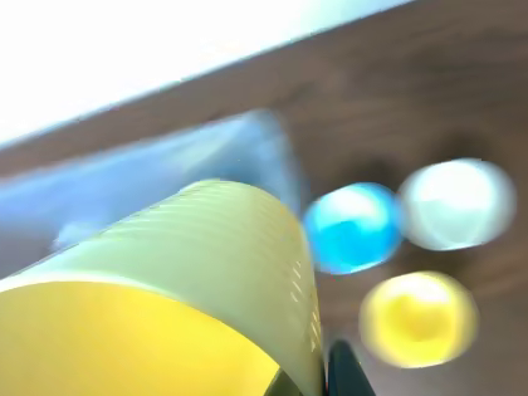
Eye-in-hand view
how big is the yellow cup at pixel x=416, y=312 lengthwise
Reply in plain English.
It measures roughly 11.5 cm.
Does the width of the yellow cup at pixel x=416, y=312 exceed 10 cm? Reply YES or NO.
NO
